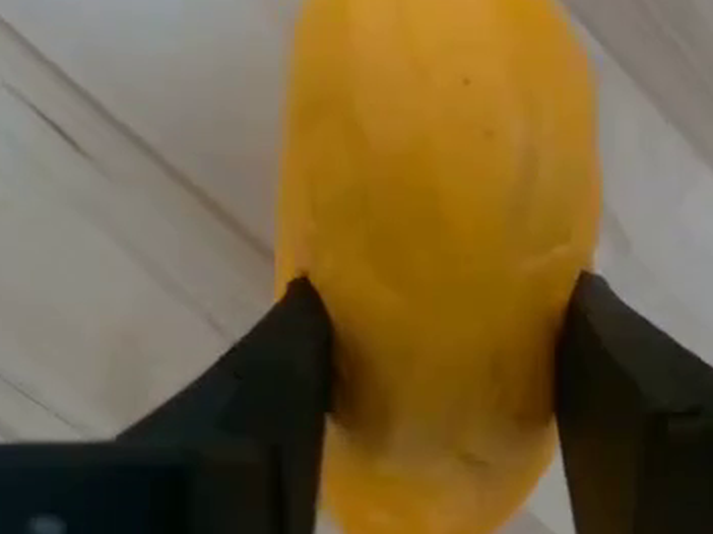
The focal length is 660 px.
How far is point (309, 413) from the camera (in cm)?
7.9
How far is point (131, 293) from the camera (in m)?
0.136
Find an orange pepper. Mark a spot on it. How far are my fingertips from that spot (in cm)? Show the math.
Where the fingertips would meet: pixel (417, 309), depth ≈ 10.9 cm
Orange pepper: pixel (437, 193), depth ≈ 8.9 cm
Forward = object depth - fingertip depth = 8.9 - 10.9 = -2.0 cm
Right of the fingertips ≈ 0.1 cm
Down from the fingertips ≈ -1.9 cm
Total distance = √(forward² + right² + down²) = √((-2.0)² + 0.1² + (-1.9)²) = 2.8 cm
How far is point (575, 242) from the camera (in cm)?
9.6
